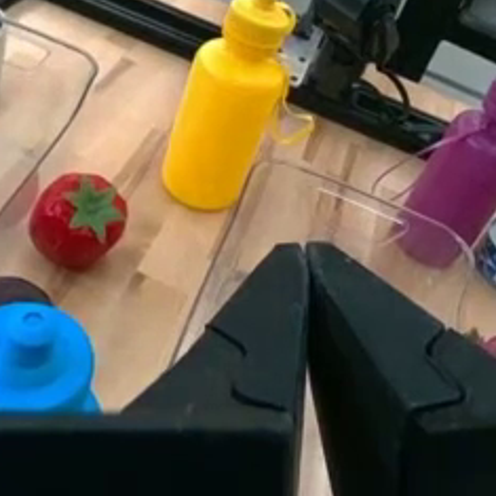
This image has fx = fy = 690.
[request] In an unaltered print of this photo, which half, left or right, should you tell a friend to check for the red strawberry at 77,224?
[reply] Left
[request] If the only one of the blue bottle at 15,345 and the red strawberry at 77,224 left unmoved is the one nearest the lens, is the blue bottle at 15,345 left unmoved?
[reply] Yes
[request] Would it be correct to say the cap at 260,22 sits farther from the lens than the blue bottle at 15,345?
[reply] Yes
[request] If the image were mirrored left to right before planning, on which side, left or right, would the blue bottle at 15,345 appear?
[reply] Right
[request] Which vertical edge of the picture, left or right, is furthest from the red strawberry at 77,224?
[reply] Right
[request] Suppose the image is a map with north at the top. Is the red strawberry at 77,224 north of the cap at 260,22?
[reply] No
